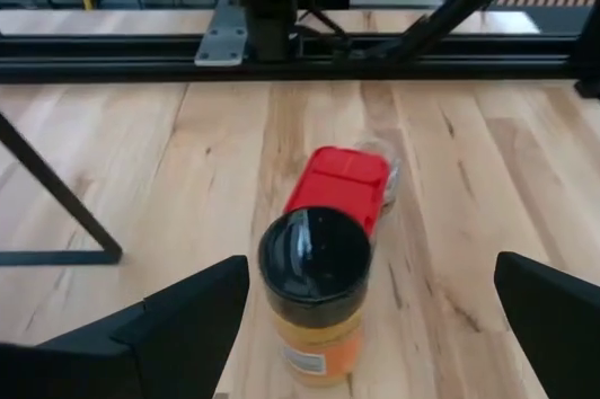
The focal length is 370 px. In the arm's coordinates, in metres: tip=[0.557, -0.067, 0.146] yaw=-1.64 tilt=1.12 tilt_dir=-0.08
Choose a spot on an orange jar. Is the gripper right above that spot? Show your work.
Orange jar: at (317, 295)
Spot straight below the gripper: below the picture
Offset right in the picture ≈ -0.019 m
Offset up in the picture ≈ 0.005 m
Picture right, in the arm's axes = (cos(yaw), sin(yaw)) = (cos(-1.64), sin(-1.64)) = (-0.069, -0.998)
Picture up, in the arm's axes = (-sin(yaw), cos(yaw)) = (0.998, -0.069)
Move = offset right × picture right + offset up × picture up = -0.019 × (-0.069, -0.998) + 0.005 × (0.998, -0.069) = (0.006, 0.019) m
Goal = tip + move = (0.557, -0.067) + (0.006, 0.019) = (0.563, -0.048) m
Length of the move = √(0.006² + 0.019²) = 0.01992 m
Lined up (within 0.02 m)? 0.01992 < 0.02, so yes
